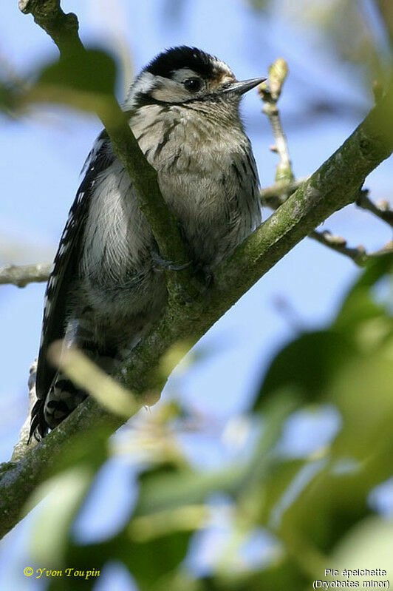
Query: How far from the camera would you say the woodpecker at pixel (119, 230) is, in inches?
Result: 13.8 in
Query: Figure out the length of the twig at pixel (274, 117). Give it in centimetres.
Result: 3.6 cm
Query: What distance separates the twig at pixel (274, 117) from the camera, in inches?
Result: 14.8 in
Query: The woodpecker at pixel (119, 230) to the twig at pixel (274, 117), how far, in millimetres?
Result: 64 mm
